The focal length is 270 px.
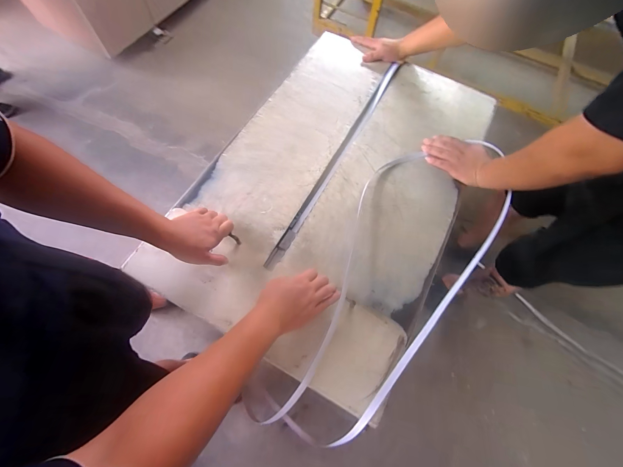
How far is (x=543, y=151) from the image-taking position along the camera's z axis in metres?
0.448

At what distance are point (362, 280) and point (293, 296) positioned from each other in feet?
0.569

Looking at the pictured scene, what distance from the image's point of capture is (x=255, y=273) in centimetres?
55.1

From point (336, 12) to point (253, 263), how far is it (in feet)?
5.453

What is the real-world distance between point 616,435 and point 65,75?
3.223 m

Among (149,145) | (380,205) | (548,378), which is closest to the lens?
(380,205)

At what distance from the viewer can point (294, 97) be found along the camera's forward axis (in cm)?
75.7

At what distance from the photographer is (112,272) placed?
2.014 feet

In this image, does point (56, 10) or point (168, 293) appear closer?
point (168, 293)

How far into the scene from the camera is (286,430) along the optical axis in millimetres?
1053

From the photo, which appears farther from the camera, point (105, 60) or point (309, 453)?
point (105, 60)

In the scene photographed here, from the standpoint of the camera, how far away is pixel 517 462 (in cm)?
104.5

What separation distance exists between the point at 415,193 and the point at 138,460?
644 mm

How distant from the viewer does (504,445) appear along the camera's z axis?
3.523ft

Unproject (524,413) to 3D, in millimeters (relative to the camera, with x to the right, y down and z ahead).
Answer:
(885, 749, 1129)

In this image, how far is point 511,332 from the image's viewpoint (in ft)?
4.150

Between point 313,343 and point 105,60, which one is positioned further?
point 105,60

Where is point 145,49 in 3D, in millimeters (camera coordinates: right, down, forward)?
(-1030, -1143, 1687)

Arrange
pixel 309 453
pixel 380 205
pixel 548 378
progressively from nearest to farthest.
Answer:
pixel 380 205, pixel 309 453, pixel 548 378

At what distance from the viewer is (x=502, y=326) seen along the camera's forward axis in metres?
1.275

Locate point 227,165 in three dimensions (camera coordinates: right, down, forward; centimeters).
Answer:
(-20.0, -16.2, 65.1)

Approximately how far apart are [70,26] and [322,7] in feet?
4.306

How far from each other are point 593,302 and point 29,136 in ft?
6.172
